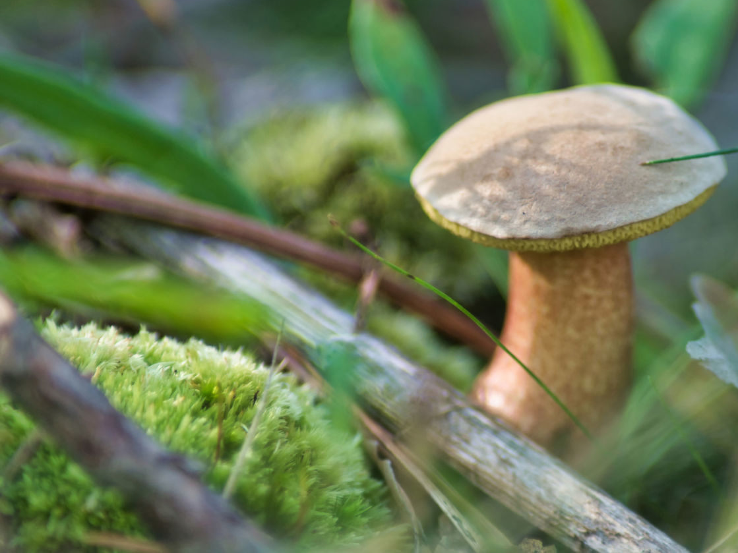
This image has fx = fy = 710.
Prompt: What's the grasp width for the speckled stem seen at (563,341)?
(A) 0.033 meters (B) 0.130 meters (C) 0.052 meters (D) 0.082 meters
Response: (A) 0.033 meters

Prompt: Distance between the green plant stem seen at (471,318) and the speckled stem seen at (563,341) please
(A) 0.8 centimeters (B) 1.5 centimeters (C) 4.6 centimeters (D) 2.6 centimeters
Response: (C) 4.6 centimeters

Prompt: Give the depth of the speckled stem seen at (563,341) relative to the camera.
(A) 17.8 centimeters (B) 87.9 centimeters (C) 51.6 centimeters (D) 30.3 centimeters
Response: (A) 17.8 centimeters

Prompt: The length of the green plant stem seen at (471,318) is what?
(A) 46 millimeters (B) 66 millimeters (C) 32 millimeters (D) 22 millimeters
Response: (B) 66 millimeters

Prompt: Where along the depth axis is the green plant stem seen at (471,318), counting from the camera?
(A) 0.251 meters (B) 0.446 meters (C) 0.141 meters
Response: (C) 0.141 meters

